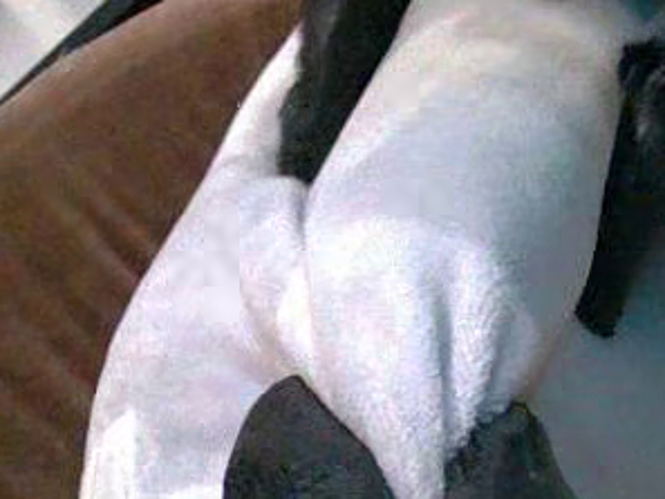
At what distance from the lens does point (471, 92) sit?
12.1 cm

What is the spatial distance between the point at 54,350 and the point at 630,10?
0.477 meters

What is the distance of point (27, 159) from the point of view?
58.9 centimetres

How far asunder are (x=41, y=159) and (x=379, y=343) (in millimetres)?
544

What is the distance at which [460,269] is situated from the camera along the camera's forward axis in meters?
0.087

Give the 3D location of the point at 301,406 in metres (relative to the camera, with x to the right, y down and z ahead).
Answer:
(-0.003, 0.014, 0.080)

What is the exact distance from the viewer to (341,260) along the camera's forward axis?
0.092 meters

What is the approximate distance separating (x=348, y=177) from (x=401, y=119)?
14 millimetres

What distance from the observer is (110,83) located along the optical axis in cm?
58.4

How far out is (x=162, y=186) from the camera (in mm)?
566

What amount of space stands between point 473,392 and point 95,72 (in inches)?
21.82

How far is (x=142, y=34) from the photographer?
1.939ft

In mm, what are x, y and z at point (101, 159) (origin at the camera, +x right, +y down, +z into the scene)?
(-143, -54, 576)

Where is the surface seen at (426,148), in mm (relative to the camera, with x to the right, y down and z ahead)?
(11, -11, 109)

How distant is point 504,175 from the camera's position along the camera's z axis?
0.341 ft

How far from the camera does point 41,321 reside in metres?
0.572
